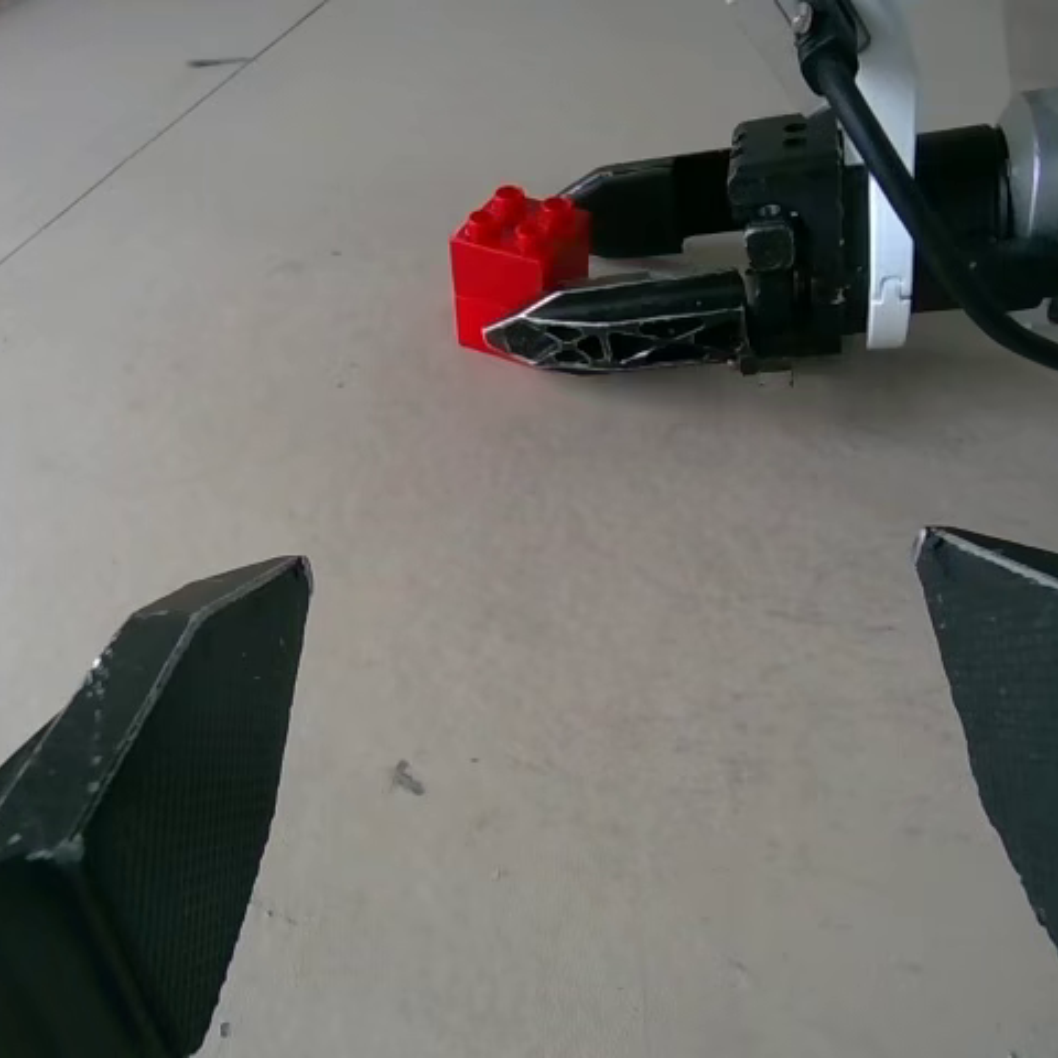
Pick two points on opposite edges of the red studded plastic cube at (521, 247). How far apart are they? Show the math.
Actual span ~ 4.3 cm
Edge pixels: (457, 296), (575, 208)
Apparent span = sqrt((575 - 457)**2 + (296 - 208)**2) = 147 px
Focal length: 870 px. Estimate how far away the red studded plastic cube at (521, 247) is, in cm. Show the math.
Depth = focal length * actual span / apparent span = 870 * 4.3 / 147 = 25.4 cm
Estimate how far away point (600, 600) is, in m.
0.209
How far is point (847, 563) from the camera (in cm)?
21.1
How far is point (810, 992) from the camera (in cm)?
15.0
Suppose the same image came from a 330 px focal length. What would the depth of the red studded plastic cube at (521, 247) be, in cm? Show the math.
Depth = focal length * actual span / apparent span = 330 * 4.3 / 147 = 9.7 cm
